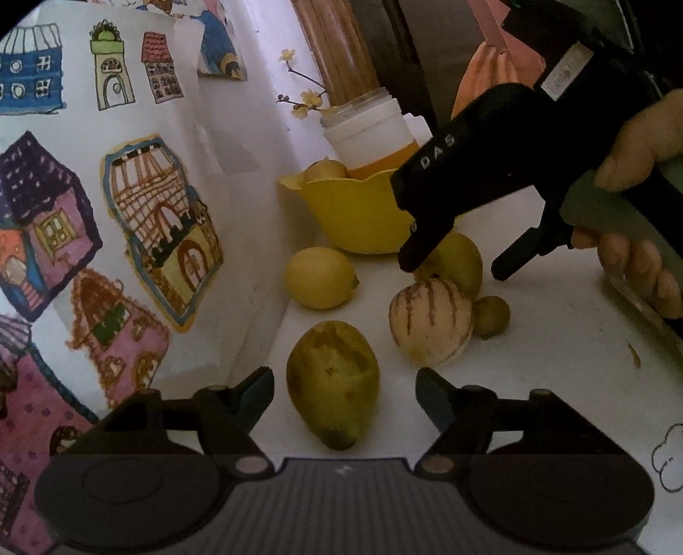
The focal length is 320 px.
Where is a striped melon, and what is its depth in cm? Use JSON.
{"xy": [429, 320], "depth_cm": 16.6}
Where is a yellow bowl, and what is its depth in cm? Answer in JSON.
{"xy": [358, 213], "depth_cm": 27.6}
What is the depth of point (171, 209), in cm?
15.7
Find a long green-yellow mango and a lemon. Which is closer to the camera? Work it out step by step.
Long green-yellow mango: pixel (333, 379), depth ≈ 14.7 cm
Lemon: pixel (320, 278), depth ≈ 25.2 cm
Comparison: 14.7 < 25.2
Closer: long green-yellow mango
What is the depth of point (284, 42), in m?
0.33
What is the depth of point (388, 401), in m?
0.18
